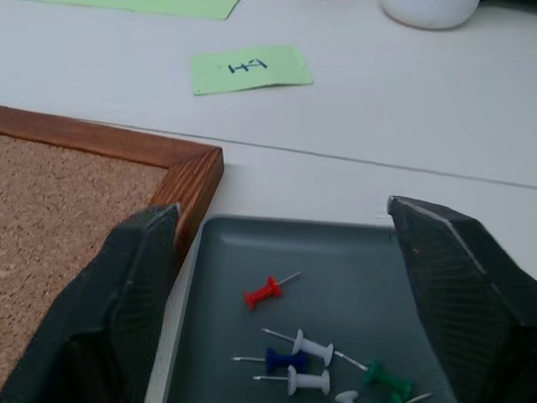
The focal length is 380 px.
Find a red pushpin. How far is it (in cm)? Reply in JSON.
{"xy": [270, 290], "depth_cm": 13.9}
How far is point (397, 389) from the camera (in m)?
0.115
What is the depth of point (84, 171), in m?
0.166
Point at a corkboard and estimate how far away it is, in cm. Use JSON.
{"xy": [35, 206], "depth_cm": 15.2}
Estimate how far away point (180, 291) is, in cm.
14.0
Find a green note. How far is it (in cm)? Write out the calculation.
Position in the image: (258, 66)
Endpoints: (193, 74), (304, 63)
Size in pixels = √((304 − 193)² + (74 − 63)²) = 112 px
Actual size ≈ 7.7 cm
Depth = focal length × actual size / size in pixels = 380 × 7.7 / 112 = 26.1 cm
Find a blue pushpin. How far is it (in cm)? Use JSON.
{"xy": [273, 360], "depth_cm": 12.3}
